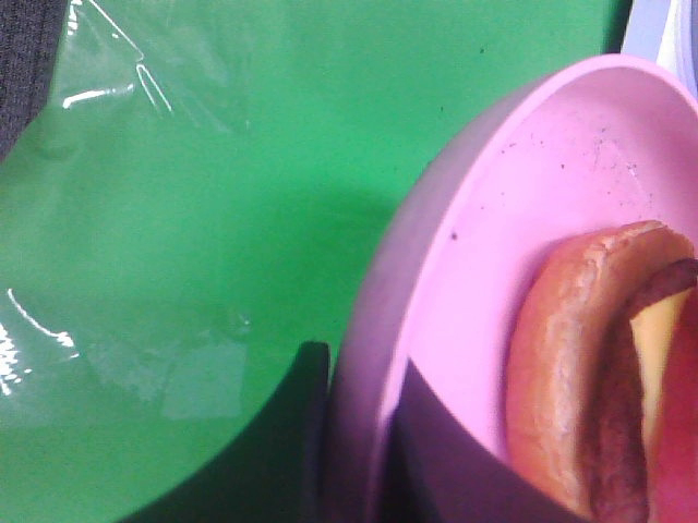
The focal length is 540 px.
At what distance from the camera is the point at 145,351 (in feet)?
0.812

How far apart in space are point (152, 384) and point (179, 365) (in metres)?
0.014

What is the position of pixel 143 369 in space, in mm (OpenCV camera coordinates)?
(-93, 58, 248)

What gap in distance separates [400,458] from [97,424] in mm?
202

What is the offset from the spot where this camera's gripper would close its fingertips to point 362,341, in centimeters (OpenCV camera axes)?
(0.2, -1.3, -2.0)

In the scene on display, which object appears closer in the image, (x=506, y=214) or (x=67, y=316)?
(x=506, y=214)

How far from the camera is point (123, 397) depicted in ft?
0.805

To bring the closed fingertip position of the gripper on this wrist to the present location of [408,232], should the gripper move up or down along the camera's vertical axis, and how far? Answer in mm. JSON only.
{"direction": "up", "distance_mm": 33}

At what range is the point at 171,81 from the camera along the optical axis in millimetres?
238

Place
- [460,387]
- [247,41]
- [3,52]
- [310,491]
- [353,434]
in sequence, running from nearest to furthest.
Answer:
[310,491], [353,434], [460,387], [3,52], [247,41]

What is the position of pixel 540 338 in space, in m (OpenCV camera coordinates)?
(0.053, 0.027, 0.152)

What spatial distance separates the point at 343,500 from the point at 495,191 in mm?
90

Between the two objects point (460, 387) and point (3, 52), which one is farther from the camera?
point (3, 52)

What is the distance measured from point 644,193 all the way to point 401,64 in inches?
6.42

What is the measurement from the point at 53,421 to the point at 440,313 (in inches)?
7.13

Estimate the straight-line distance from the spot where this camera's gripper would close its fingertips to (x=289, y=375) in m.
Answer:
0.025

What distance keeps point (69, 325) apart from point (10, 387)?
3.1 centimetres

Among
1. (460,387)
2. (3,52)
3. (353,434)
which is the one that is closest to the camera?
(353,434)

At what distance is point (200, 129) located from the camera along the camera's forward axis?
0.247m

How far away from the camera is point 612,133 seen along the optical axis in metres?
0.164

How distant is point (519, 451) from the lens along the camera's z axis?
0.151 meters

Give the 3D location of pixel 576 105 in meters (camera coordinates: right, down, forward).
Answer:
(0.061, -0.037, 0.149)

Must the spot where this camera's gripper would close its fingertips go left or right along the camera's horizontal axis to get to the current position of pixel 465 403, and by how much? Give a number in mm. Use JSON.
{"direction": "right", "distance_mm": 30}

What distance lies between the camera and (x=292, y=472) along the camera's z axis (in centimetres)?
7.0

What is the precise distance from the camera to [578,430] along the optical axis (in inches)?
5.74

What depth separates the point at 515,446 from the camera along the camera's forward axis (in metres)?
0.152

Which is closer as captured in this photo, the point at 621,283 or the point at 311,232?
the point at 621,283
